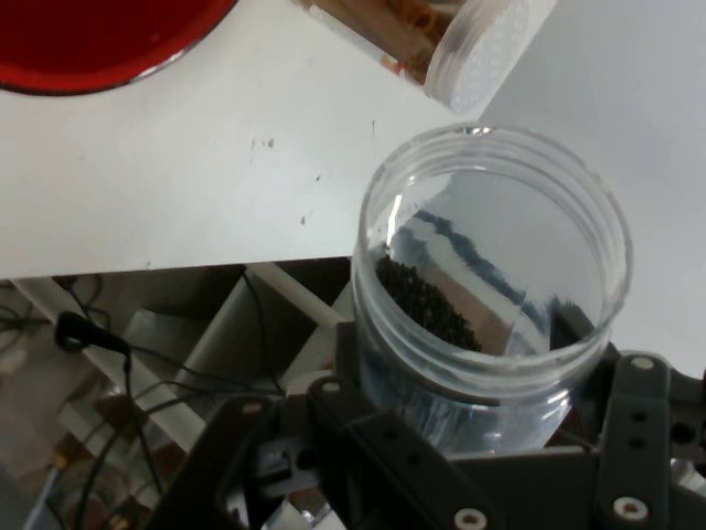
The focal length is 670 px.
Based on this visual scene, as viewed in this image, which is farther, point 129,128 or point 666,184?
point 666,184

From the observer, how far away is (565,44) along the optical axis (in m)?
0.98

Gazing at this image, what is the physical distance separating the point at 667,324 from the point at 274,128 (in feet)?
2.62

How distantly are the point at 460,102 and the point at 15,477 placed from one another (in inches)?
65.91

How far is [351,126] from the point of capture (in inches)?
21.45

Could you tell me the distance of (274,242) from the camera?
0.57m

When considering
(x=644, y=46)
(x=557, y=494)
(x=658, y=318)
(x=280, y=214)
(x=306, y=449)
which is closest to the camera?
(x=557, y=494)

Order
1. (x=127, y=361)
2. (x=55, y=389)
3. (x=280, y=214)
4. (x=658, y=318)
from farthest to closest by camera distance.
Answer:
(x=55, y=389)
(x=658, y=318)
(x=127, y=361)
(x=280, y=214)

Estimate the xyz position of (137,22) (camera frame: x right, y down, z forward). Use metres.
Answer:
(-0.079, -0.088, 0.245)

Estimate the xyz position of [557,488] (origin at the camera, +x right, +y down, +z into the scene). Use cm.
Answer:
(3.3, 3.6, 10.8)

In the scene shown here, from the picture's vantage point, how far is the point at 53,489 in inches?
68.25

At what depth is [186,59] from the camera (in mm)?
347

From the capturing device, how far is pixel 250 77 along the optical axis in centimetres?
39.9

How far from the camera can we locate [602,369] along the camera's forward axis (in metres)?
0.16

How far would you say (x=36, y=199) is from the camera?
32.5 centimetres

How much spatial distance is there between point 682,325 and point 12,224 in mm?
956

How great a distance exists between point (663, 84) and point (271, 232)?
64.9 cm

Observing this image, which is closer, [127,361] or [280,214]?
[280,214]

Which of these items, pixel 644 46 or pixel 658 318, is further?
pixel 658 318

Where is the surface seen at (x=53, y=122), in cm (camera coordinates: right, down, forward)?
(-13.6, -6.4, 30.4)

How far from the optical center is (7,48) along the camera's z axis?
0.20 meters

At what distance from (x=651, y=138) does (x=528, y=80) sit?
0.20m

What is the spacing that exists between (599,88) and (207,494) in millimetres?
984
